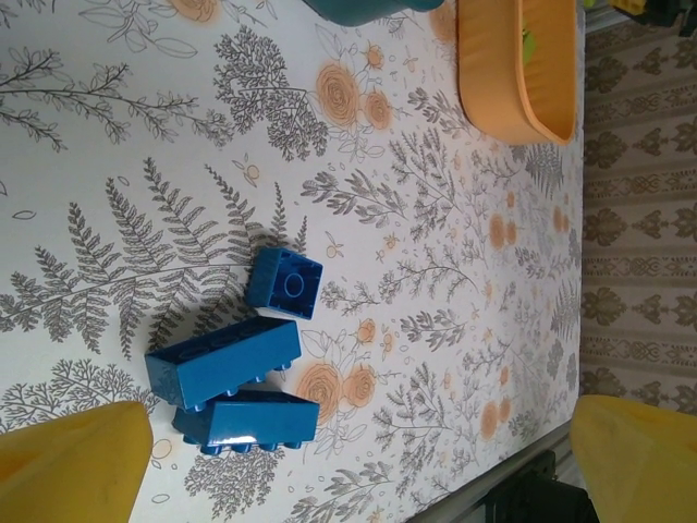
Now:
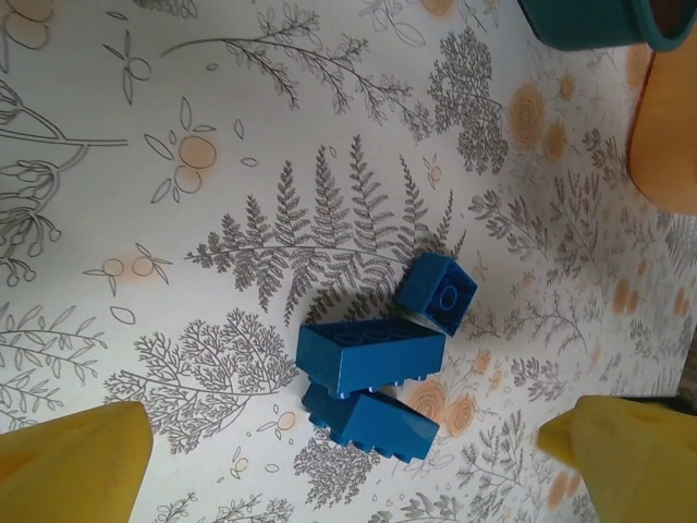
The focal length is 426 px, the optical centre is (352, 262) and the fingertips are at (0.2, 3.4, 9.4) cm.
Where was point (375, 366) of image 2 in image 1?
[224, 371]
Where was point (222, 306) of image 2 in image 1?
[42, 363]
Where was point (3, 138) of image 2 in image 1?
out of view
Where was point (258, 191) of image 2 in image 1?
[46, 240]
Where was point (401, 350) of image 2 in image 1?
[248, 348]
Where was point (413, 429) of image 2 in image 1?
[289, 417]
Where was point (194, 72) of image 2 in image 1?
out of view
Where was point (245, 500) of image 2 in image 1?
out of view
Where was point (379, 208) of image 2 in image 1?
[198, 220]
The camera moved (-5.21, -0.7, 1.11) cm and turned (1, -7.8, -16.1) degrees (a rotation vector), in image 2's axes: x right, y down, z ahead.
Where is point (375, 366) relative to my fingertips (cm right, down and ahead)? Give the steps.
Match in image 1: (224, 371)
Lens distortion: small
Without the rotation = (224, 371) rotated by (-1, 7.8, 16.1) degrees = (259, 344)
Parallax in x = 259 − 375 = -116 px
Pixels from centre = 259 − 352 = -93 px
Depth = (focal length × move right − pixels from centre × move ahead) ÷ parallax = (426 × (-5.21) − (-93) × 1.11) ÷ (-116) = (-2219.46 − (-103.23)) ÷ (-116) = -2116.23 ÷ (-116) = 18.2 cm
Right of the camera = (x − centre x) × depth ÷ focal length = (375 − 352) × 18.2 ÷ 426 = 1.0 cm
Down from the camera = (y − centre y) × depth ÷ focal length = (366 − 262) × 18.2 ÷ 426 = 4.4 cm
From the fingertips = (right, down, depth) − fingertips = (1.0, 4.4, 18.2) − (0.2, 3.4, 9.4) = (0.8, 1.0, 8.8) cm
Between the fingers? no
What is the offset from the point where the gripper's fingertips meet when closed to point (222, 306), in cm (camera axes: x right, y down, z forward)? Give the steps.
Match in image 1: (42, 363)
Lens distortion: small
Without the rotation = (42, 363) rotated by (-1, 7.8, 16.1) degrees = (107, 287)
Parallax in x = 107 − 222 = -115 px
Pixels from centre = 107 − 352 = -245 px
Depth = (focal length × move right − pixels from centre × move ahead) ÷ parallax = (426 × (-5.21) − (-245) × 1.11) ÷ (-115) = (-2219.46 − (-271.95)) ÷ (-115) = -1947.51 ÷ (-115) = 16.9 cm
Right of the camera = (x − centre x) × depth ÷ focal length = (222 − 352) × 16.9 ÷ 426 = -5.2 cm
Down from the camera = (y − centre y) × depth ÷ focal length = (306 − 262) × 16.9 ÷ 426 = 1.7 cm
From the fingertips = (right, down, depth) − fingertips = (-5.2, 1.7, 16.9) − (0.2, 3.4, 9.4) = (-5.4, -1.7, 7.5) cm
Between the fingers? no
